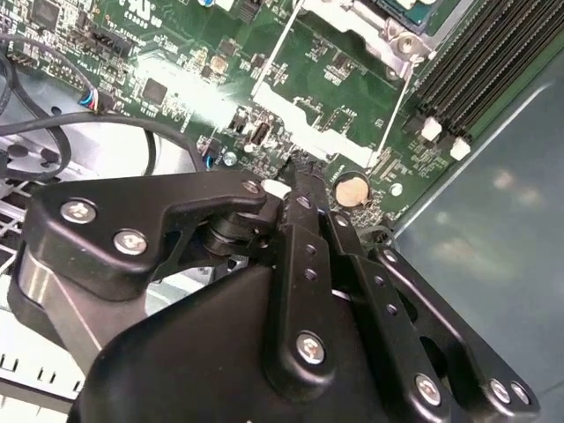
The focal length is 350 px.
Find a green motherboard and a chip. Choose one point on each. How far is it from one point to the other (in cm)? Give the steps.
Green motherboard: at (185, 62), depth ≈ 17.5 cm
Chip: at (153, 92), depth ≈ 18.4 cm
Difference in the image plane ≈ 2.3 cm
Depth difference = 18.4 - 17.5 = 0.9 cm
Straight-line distance = √(difference in the image plane² + depth difference²) = √(2.3² + 0.9²) = 2.5 cm
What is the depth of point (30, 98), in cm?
18.4
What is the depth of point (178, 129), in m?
0.194
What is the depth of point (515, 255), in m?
0.236
